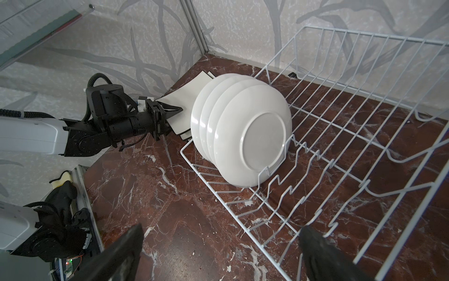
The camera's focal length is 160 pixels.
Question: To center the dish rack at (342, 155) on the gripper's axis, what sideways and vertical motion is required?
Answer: 0.270 m right and 0.091 m down.

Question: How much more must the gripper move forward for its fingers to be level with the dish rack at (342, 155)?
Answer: Approx. 0.227 m.

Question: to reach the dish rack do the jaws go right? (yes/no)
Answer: Yes.

